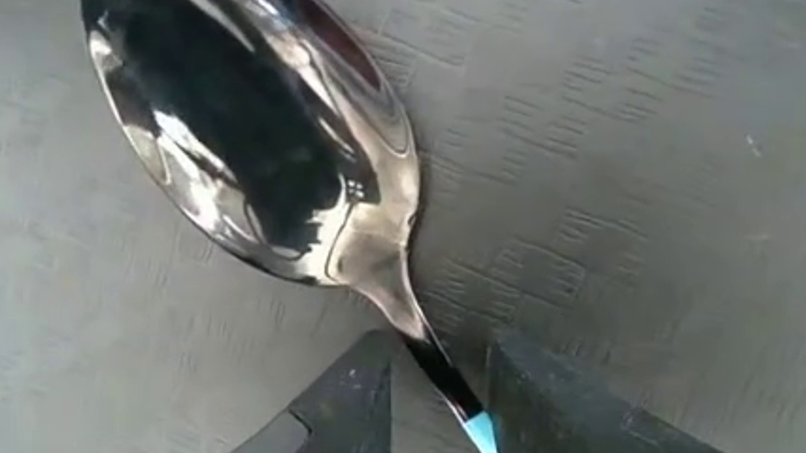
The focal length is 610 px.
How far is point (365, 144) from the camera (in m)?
0.104
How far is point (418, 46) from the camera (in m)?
0.109
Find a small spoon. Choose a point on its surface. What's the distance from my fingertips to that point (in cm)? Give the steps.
Where the fingertips would meet: at (441, 368), depth ≈ 11.0 cm
Small spoon: at (255, 123), depth ≈ 10.4 cm
Forward = object depth - fingertip depth = 10.4 - 11.0 = -0.6 cm
Right of the fingertips ≈ -3.2 cm
Down from the fingertips ≈ -4.2 cm
Distance = √(forward² + right² + down²) = √((-0.6)² + (-3.2)² + (-4.2)²) = 5.3 cm
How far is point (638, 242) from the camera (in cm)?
10.7
